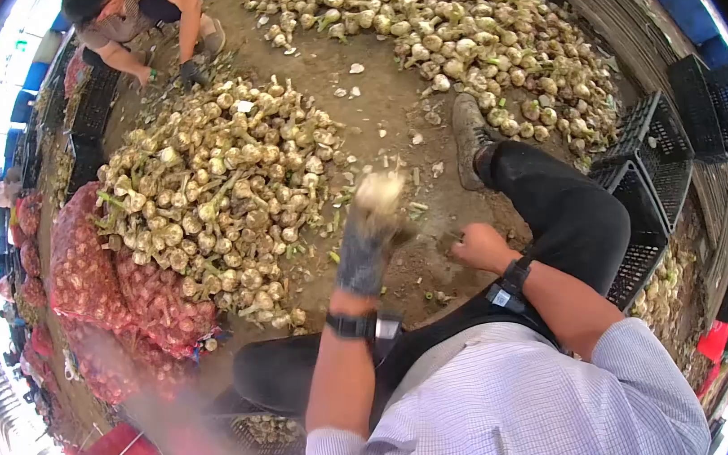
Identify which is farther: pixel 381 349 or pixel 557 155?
pixel 557 155

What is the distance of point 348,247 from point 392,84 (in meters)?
0.595

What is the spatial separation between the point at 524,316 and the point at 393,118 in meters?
0.606

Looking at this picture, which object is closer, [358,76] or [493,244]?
[493,244]

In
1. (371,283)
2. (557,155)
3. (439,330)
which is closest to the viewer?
(371,283)

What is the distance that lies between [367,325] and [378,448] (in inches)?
6.26

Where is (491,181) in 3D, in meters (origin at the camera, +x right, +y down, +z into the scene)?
(0.300, -0.112, 0.598)

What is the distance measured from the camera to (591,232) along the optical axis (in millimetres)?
337

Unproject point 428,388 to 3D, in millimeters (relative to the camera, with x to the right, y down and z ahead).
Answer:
(81, 197, 292)

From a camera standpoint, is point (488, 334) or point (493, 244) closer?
point (488, 334)

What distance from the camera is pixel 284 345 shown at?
0.438 meters

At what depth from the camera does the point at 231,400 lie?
0.757 metres

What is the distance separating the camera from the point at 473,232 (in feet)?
1.526

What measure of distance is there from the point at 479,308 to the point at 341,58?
0.776 metres

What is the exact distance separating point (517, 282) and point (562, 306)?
3.47 inches

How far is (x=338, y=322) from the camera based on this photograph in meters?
0.339

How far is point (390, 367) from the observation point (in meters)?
0.413

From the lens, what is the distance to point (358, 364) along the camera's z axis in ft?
1.089

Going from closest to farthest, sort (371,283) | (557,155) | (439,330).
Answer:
(371,283) < (439,330) < (557,155)

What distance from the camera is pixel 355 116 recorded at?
2.463 feet

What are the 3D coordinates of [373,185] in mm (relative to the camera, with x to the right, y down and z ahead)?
(13, -54, 358)

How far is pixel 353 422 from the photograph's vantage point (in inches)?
12.38

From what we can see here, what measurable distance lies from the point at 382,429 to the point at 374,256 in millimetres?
210
